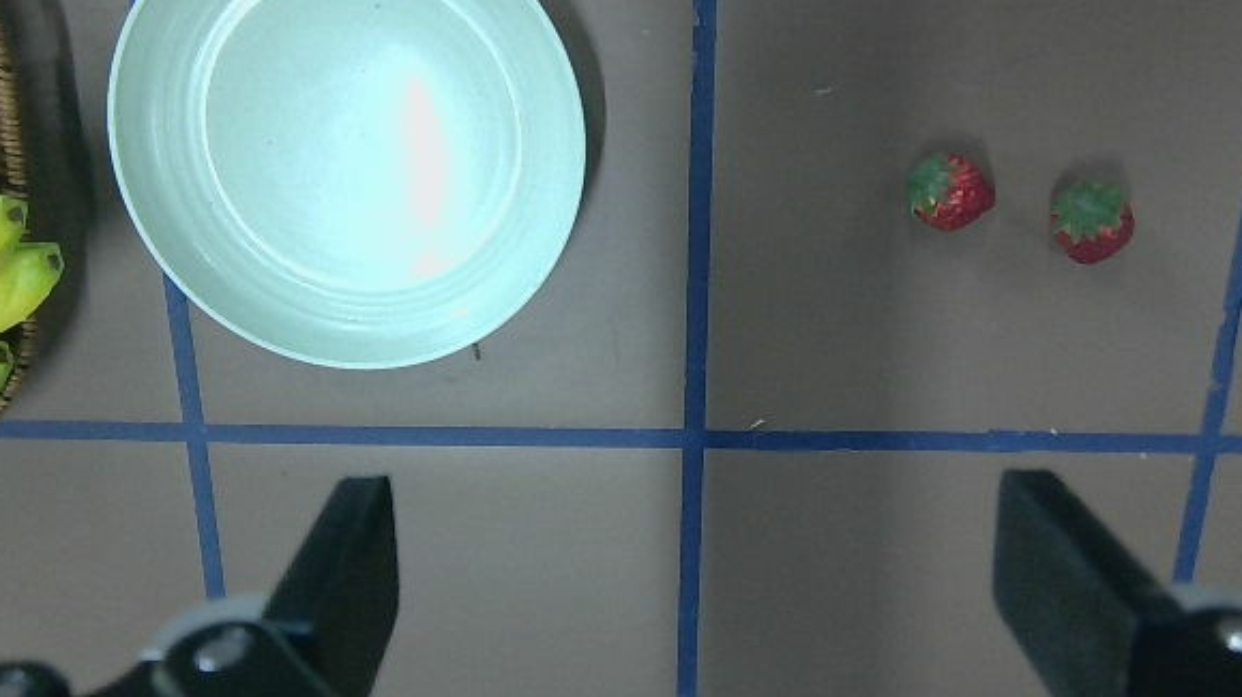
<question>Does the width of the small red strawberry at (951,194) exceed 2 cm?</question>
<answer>yes</answer>
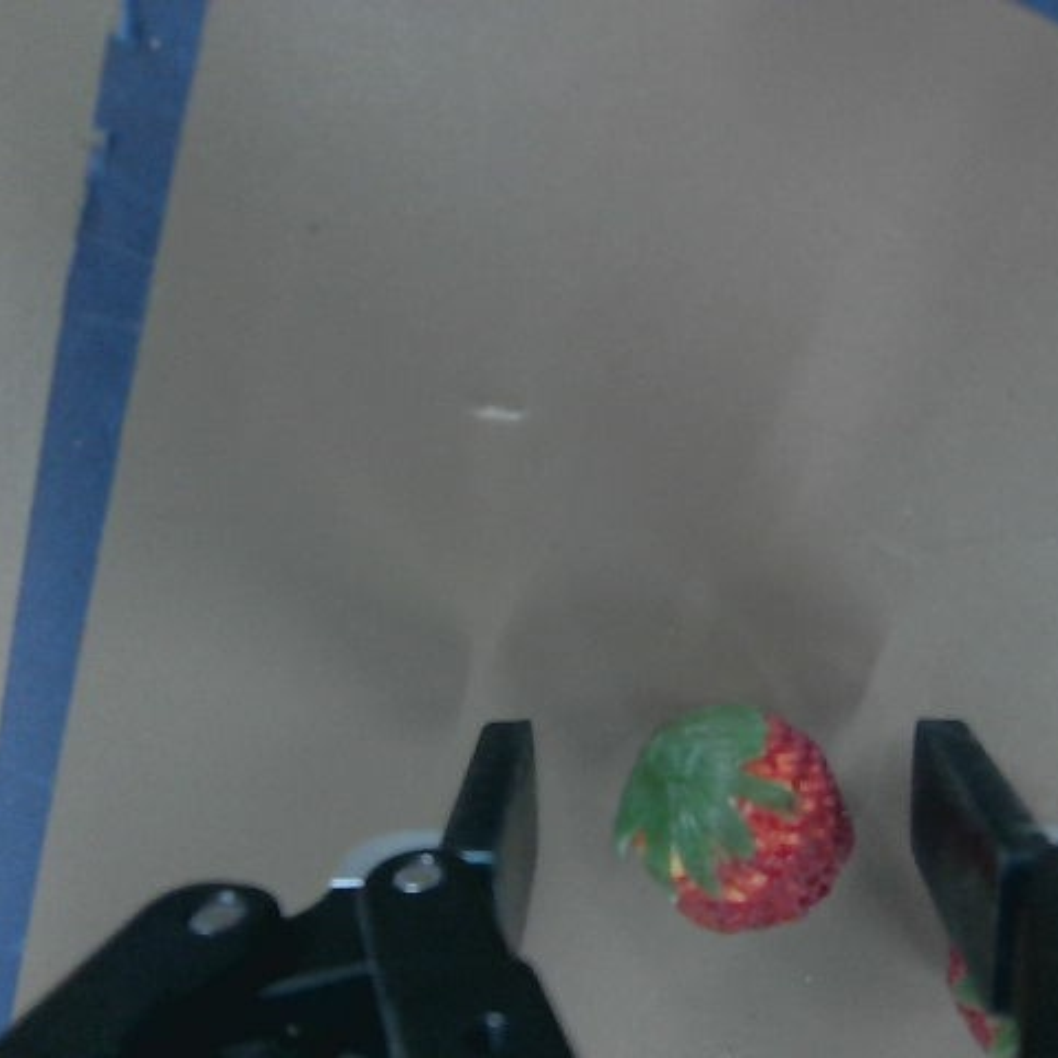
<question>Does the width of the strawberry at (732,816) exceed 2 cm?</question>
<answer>yes</answer>
